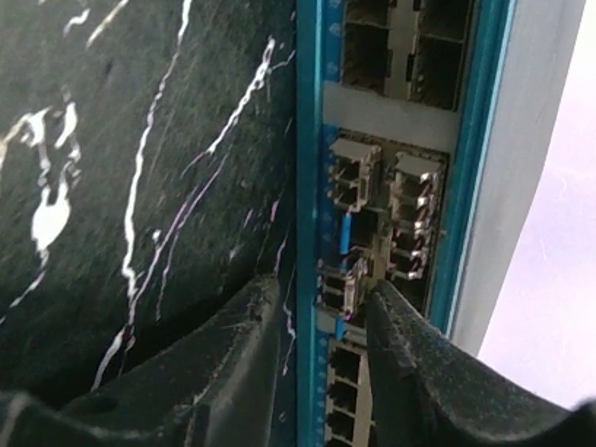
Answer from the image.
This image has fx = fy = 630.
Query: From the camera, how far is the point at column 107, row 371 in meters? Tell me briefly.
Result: Roughly 0.104 m.
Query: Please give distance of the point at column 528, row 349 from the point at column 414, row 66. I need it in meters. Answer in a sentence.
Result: It's about 0.651 m.
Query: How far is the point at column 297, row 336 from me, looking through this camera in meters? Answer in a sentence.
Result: I'd estimate 0.184 m.
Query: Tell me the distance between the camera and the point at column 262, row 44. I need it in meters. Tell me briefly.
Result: 0.121 m, roughly.
